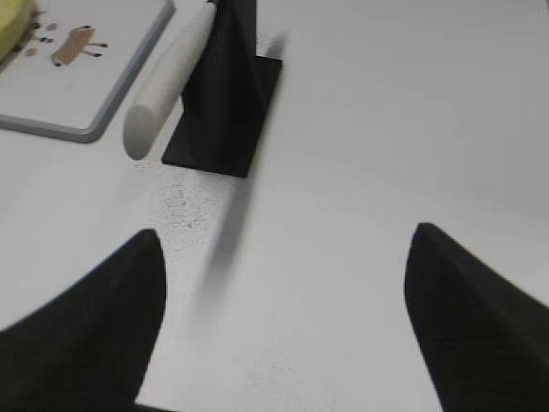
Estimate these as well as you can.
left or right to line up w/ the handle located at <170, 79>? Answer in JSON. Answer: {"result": "left"}
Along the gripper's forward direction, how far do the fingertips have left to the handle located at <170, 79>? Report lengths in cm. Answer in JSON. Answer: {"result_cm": 17.1}
